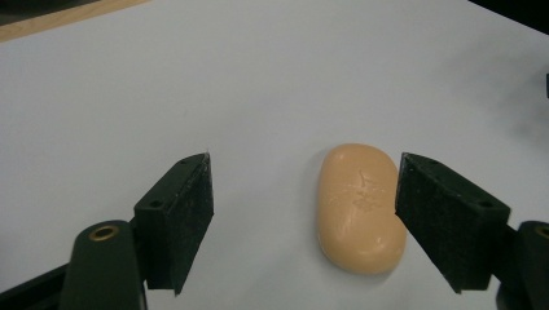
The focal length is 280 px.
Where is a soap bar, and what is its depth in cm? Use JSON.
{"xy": [360, 229], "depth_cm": 16.5}
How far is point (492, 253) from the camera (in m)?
0.068
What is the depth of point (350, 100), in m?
0.260
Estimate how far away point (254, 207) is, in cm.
19.6
